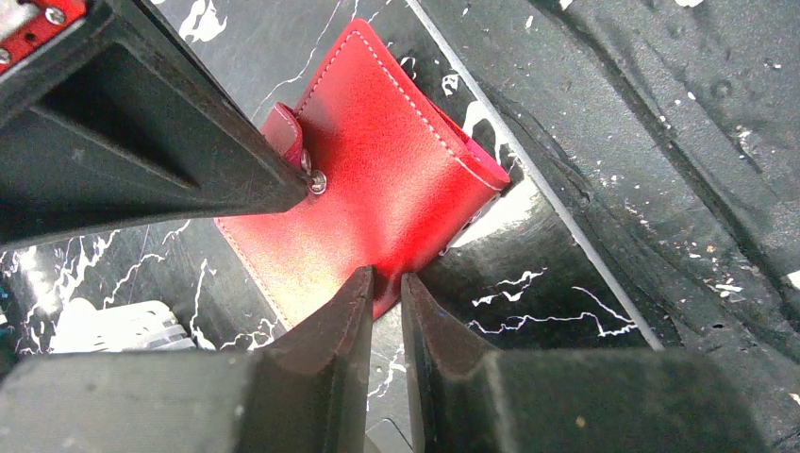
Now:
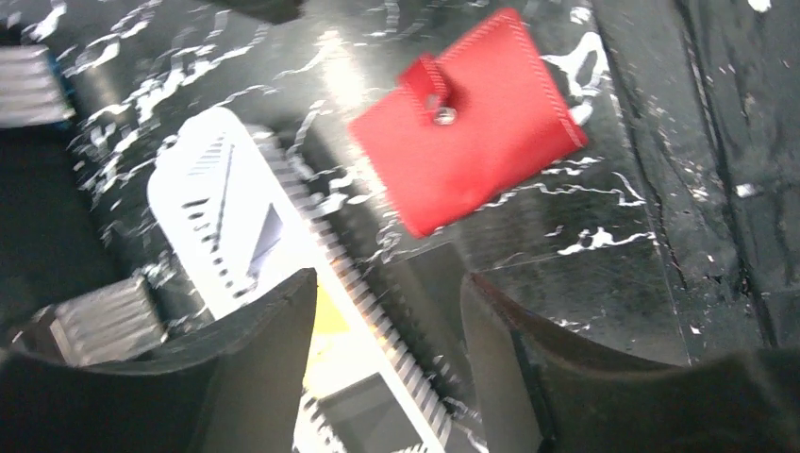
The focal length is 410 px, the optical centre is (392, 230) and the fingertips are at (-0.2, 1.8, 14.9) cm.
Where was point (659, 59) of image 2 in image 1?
[586, 110]
